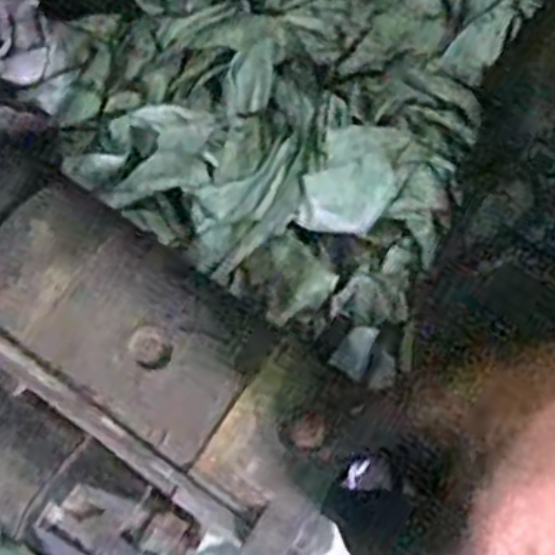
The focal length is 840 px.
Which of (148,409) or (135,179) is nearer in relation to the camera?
(148,409)

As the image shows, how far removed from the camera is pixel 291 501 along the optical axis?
1.136ft

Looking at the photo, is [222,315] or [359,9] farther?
[359,9]

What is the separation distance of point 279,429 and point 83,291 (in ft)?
0.33

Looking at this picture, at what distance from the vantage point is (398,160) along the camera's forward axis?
0.44 m

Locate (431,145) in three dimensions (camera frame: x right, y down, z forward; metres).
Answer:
(0.081, -0.070, 0.444)

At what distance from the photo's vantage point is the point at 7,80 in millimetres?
451

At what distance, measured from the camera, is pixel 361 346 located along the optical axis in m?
0.42

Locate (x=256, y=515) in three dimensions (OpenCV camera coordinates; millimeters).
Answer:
(-9, 95, 347)

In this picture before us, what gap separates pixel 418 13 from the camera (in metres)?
0.51

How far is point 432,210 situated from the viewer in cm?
44.7

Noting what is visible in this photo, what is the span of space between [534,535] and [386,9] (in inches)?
13.01

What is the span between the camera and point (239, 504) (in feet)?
1.15

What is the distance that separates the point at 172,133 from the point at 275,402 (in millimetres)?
151

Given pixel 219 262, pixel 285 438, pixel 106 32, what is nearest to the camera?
pixel 285 438

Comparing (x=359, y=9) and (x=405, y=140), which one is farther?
(x=359, y=9)

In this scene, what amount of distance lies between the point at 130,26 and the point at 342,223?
18.5 cm

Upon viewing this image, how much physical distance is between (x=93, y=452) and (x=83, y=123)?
19.1cm

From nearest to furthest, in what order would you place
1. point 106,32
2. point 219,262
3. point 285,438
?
point 285,438
point 219,262
point 106,32

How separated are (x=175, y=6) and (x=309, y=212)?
0.16 metres

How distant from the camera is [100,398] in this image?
0.36 metres

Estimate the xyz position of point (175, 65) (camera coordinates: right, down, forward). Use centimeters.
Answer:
(-5.9, -12.3, 47.6)

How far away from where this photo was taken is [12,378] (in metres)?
0.38
